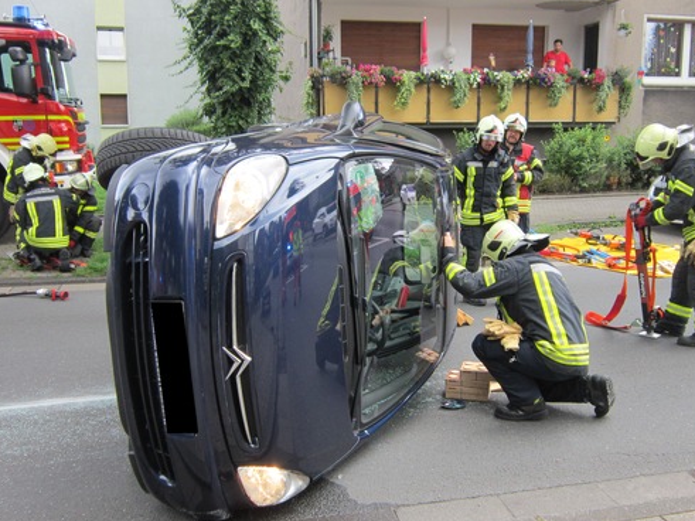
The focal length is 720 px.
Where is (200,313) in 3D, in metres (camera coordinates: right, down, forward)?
(-0.55, 0.20, 2.69)

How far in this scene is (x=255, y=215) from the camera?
9.11 ft

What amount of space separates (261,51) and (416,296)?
20.4 feet

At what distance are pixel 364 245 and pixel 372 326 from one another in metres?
0.54

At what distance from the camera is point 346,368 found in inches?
126

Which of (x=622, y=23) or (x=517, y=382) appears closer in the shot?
(x=517, y=382)

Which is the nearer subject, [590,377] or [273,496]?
[273,496]

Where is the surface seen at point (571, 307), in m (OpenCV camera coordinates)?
(1.28, 0.27, 4.13)

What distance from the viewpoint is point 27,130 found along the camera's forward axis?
1040 cm

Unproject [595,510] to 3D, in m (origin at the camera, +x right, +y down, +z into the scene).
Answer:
(1.10, 1.11, 3.22)

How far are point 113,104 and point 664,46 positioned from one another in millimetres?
21772

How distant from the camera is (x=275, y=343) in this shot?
9.26ft

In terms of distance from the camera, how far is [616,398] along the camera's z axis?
4.67 metres

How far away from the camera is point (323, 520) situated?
3.18 metres

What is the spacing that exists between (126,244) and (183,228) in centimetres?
28

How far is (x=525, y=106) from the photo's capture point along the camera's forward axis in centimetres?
1639

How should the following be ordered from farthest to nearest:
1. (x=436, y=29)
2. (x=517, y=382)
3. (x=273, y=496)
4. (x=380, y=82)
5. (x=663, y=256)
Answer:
(x=436, y=29)
(x=380, y=82)
(x=663, y=256)
(x=517, y=382)
(x=273, y=496)

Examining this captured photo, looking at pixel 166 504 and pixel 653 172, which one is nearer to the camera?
pixel 166 504

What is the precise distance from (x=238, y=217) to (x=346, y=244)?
0.57m

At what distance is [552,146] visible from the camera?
584 inches

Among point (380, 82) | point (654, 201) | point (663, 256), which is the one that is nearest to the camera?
point (654, 201)

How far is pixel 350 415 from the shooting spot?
3.30 m

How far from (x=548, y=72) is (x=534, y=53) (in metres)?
3.29
